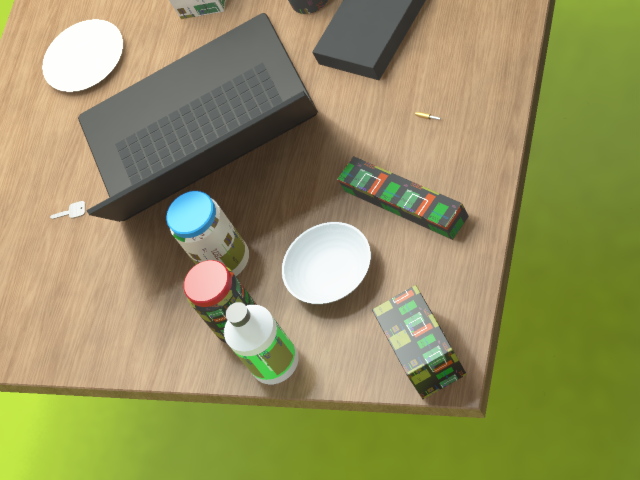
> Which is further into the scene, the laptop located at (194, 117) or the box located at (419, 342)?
laptop
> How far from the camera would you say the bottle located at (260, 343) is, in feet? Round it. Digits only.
7
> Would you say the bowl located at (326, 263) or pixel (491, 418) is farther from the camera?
pixel (491, 418)
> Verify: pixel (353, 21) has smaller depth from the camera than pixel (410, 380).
no
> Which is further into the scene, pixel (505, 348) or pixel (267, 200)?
pixel (505, 348)
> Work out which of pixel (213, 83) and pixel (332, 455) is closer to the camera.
pixel (213, 83)
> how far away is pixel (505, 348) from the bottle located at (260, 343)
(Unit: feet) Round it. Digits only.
3
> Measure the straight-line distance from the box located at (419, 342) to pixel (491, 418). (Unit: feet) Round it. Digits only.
3
